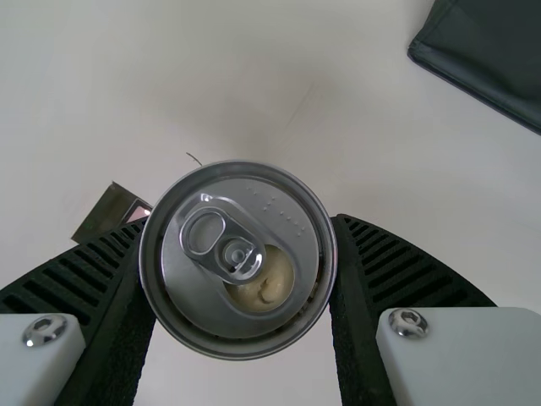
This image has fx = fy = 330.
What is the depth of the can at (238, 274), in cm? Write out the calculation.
Actual size ≈ 5.4 cm
Edges: (238, 161), (238, 359)
Size in the image = 359 − 161 = 198 px
Depth = focal length × actual size / size in the image = 330 × 5.4 / 198 = 9.0 cm
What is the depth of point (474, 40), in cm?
27.6
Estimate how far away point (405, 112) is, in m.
0.311
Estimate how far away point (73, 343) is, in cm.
6.4
